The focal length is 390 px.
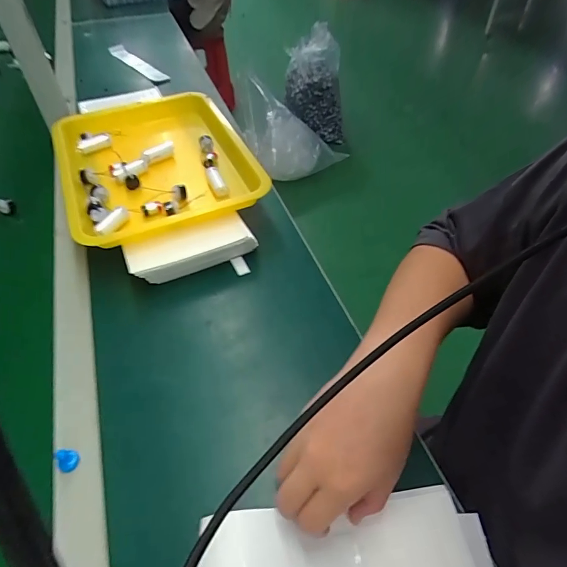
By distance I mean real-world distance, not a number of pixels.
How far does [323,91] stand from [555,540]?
2.127 meters

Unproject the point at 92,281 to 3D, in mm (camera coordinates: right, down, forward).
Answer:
(-230, -3, 475)

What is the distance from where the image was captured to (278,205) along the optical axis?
59.3 cm

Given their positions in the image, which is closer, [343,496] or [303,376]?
[343,496]

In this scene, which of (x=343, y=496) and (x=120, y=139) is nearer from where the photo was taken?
(x=343, y=496)

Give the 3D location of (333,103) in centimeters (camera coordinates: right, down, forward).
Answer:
(27.4, -98.9, 216.6)

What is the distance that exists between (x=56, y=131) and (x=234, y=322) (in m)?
0.452

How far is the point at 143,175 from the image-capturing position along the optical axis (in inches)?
23.54

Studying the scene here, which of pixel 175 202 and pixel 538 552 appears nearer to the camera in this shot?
pixel 538 552

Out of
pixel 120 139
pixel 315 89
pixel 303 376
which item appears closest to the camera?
pixel 303 376

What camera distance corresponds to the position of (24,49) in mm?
695

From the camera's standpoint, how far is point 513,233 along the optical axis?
1.095 ft

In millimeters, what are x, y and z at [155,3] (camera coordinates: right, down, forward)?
(-443, -971, 1369)

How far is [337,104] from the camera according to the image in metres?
2.212

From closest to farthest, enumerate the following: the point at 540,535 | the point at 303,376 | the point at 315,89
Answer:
the point at 540,535 < the point at 303,376 < the point at 315,89

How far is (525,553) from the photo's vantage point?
0.940 feet

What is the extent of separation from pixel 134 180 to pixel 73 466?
0.375 m

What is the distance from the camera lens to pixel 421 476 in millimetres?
362

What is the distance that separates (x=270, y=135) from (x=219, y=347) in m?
1.668

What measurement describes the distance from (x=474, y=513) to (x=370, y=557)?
0.099 metres

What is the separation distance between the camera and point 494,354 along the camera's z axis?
1.117 ft

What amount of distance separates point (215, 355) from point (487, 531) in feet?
1.002

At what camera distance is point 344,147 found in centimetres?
210.9
